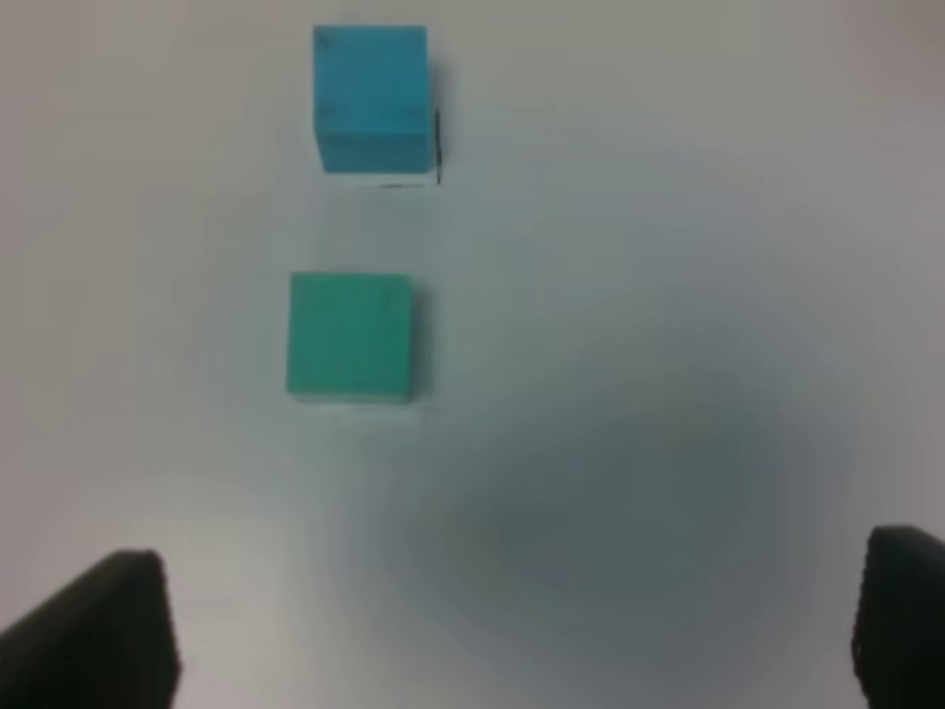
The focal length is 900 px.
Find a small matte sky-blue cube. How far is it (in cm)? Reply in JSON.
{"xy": [372, 67], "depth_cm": 30.9}
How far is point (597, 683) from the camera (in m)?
0.320
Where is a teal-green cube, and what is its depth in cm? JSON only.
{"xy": [349, 318], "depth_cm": 29.6}
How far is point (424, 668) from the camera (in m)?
0.314
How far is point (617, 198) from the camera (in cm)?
35.5
